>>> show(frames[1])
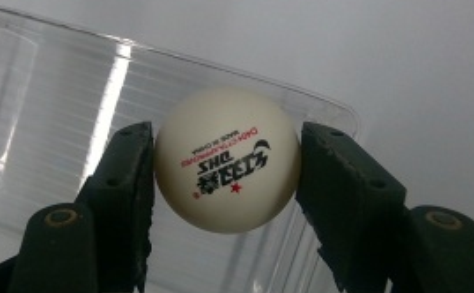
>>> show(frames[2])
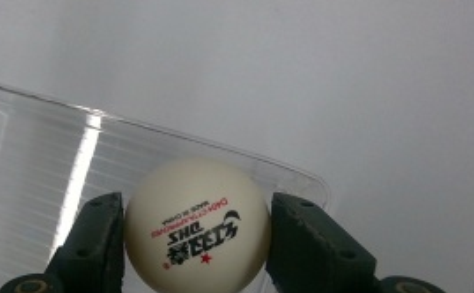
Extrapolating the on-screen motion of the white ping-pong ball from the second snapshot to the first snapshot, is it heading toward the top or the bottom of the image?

the top

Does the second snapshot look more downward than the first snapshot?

no

